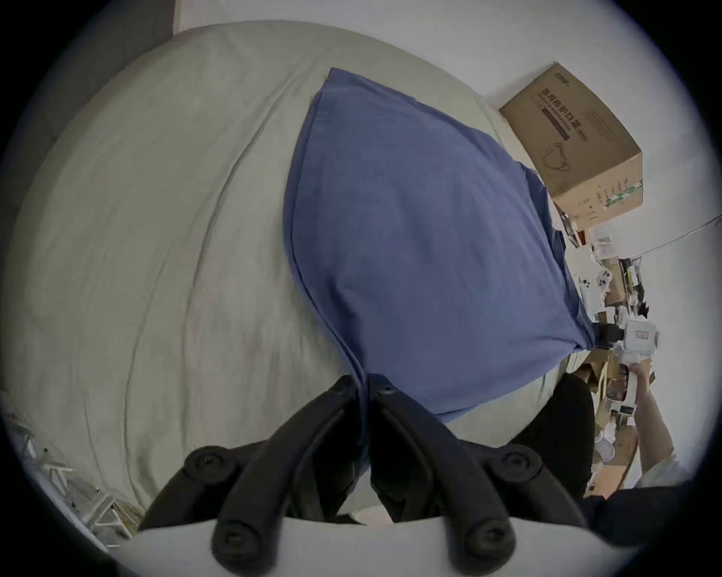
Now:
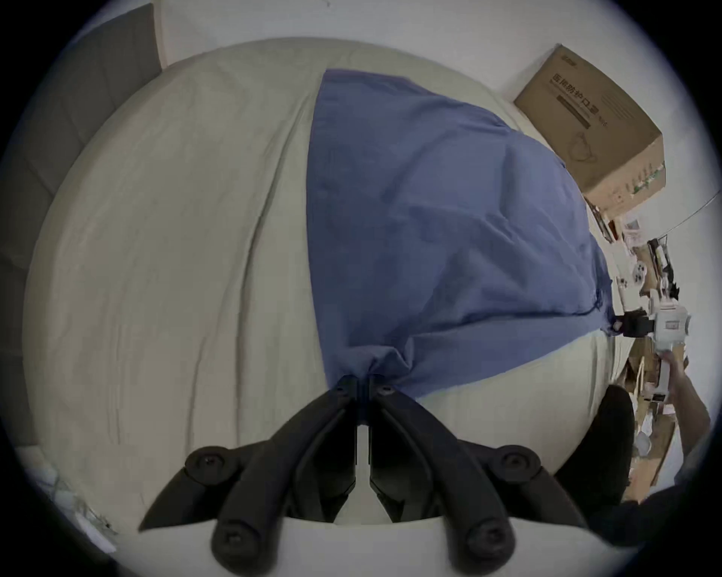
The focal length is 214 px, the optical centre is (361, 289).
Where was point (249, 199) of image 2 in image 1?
[243, 140]
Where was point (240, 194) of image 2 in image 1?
[236, 137]
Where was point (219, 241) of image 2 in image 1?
[215, 165]
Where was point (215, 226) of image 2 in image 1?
[214, 156]
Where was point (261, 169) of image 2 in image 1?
[255, 122]
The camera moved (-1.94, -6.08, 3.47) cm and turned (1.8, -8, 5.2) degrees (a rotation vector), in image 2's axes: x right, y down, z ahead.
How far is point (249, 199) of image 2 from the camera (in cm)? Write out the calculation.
Match in image 1: (243, 140)
Lens distortion: too large to triangulate
Depth by eye ≈ 13.9 cm
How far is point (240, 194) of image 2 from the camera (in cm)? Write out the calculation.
Match in image 1: (236, 137)
Lens distortion: too large to triangulate
Depth by eye ≈ 13.8 cm
